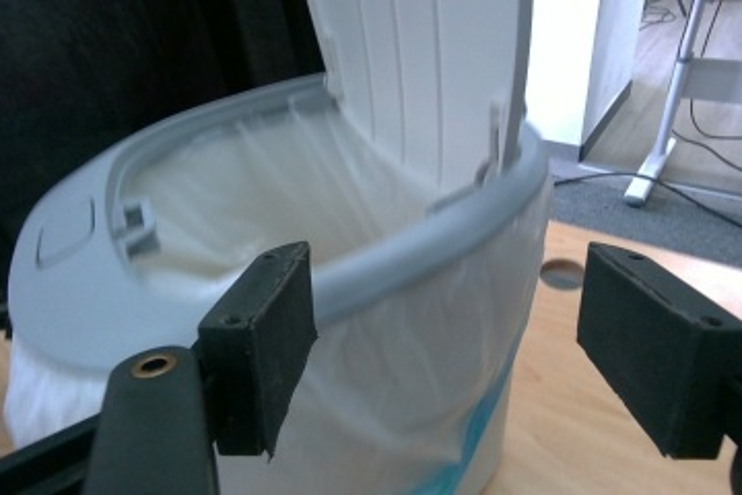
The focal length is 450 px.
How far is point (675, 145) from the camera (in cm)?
182.8
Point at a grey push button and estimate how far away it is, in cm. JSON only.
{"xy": [66, 232], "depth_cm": 16.8}
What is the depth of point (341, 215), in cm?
28.6
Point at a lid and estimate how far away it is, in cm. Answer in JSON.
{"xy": [425, 56], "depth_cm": 18.3}
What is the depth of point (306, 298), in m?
0.093
